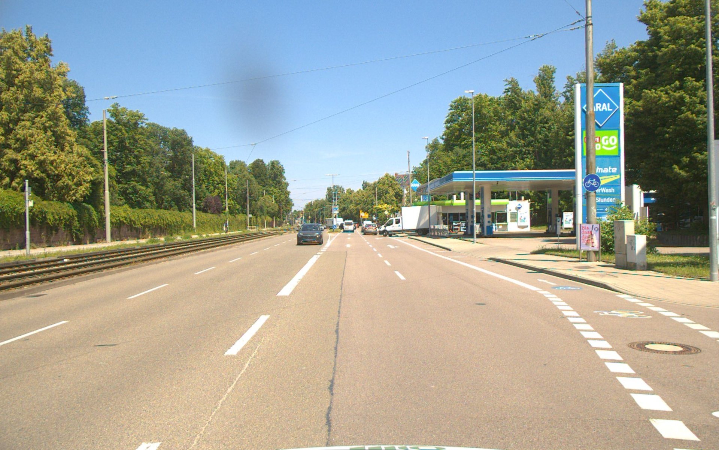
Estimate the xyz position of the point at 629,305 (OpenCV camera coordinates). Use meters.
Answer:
(5.09, 1.54, 11.65)

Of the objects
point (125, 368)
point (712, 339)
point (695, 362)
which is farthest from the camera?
point (712, 339)

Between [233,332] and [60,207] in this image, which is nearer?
[233,332]

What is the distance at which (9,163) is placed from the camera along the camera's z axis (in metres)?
42.1

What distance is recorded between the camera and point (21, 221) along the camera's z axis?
36.9 metres

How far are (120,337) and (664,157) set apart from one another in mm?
35010

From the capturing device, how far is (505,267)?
71.1 ft

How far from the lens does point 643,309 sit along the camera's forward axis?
35.8 ft

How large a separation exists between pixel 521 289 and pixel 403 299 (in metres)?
3.65

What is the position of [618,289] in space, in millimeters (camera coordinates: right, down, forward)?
(6010, 1548, 14375)

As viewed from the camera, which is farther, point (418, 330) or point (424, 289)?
point (424, 289)

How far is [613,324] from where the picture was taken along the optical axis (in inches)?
355

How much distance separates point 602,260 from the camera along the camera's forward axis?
68.8ft

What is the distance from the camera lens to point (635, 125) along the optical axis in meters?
36.8

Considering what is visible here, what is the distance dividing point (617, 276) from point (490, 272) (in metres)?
4.28

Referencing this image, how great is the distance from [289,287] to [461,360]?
26.5 feet

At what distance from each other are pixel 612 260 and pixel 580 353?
1422 centimetres

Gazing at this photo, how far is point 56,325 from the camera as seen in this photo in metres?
9.34

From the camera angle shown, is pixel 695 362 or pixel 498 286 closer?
pixel 695 362

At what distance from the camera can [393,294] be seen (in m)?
13.0

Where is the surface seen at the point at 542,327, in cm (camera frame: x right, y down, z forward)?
(262, 150, 893)

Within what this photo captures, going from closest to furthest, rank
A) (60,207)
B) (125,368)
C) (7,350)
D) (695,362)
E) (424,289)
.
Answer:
(125,368) < (695,362) < (7,350) < (424,289) < (60,207)

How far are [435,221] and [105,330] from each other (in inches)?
2521
